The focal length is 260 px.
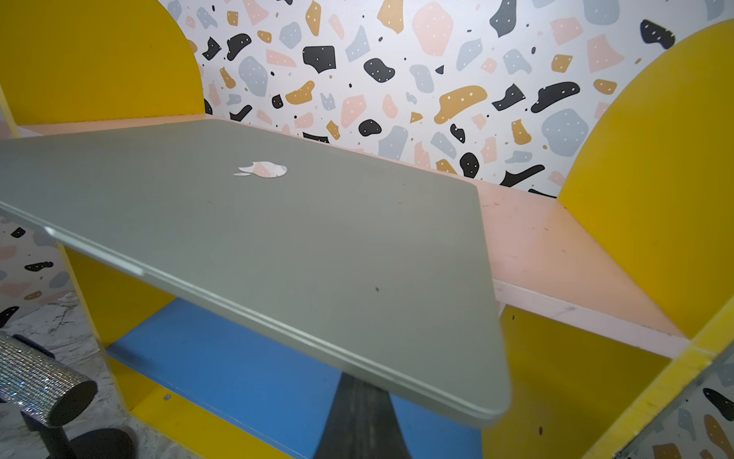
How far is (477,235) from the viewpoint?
0.523 feet

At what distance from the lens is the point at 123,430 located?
39.7 cm

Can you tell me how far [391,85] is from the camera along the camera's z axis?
0.39m

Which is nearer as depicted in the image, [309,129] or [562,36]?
[562,36]

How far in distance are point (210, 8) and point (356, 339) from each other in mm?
574

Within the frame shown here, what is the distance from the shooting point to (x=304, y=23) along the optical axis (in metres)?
0.41

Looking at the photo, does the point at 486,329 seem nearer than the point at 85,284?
Yes

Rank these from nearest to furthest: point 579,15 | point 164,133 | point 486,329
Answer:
point 486,329
point 164,133
point 579,15

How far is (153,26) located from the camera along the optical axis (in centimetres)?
29.5

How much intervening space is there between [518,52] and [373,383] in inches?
15.86

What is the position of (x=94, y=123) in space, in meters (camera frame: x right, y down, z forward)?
(-0.274, -0.099, 0.259)

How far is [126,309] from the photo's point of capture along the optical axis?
1.182ft

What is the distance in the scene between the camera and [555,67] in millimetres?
327

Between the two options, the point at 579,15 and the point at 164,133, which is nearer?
the point at 164,133

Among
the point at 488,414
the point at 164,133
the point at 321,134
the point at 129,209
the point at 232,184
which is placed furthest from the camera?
the point at 321,134

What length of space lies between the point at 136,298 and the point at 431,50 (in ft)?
1.71

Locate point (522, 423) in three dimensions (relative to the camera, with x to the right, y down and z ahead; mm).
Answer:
(143, 167, 249)

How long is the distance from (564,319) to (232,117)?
1.851 ft

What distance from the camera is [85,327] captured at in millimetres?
527

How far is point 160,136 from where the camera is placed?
0.23 meters

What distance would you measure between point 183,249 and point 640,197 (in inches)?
10.37

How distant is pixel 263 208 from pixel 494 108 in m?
0.35

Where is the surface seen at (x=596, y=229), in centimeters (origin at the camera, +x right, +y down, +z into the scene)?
(18.2, 0.0, 21.3)
